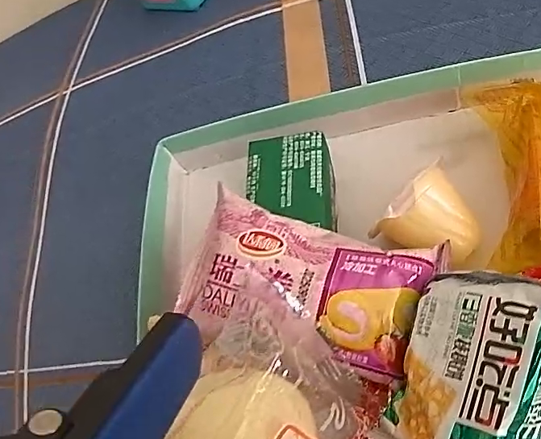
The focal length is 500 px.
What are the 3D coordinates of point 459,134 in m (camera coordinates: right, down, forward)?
(0.095, -0.043, 0.237)

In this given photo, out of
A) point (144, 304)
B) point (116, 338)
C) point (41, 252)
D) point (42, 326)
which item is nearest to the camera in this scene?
point (144, 304)

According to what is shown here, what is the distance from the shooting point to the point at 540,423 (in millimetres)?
125

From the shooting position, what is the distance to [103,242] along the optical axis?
0.29 metres

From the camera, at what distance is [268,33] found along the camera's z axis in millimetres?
320

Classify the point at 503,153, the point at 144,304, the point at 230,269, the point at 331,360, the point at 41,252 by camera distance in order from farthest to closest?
the point at 41,252 → the point at 144,304 → the point at 503,153 → the point at 230,269 → the point at 331,360

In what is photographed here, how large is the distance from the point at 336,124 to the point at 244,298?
4.81 inches

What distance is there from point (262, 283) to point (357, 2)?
22.0cm

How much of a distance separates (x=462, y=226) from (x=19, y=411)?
0.28 metres

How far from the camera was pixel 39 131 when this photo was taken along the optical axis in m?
0.37

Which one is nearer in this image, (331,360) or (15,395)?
(331,360)

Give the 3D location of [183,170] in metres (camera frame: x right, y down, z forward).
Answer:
(-0.051, -0.027, 0.286)

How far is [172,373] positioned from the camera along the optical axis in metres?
0.10

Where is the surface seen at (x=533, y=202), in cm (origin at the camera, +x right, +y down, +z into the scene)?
(9.6, -0.5, 16.5)

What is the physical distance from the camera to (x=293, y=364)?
6.00 inches

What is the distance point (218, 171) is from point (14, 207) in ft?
0.59

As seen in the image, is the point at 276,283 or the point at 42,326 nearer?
the point at 276,283

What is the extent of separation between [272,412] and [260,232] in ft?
0.23

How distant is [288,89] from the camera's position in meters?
0.29

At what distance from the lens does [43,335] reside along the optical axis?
0.28 m

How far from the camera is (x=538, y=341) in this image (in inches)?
4.91

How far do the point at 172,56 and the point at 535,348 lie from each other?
1.023 ft
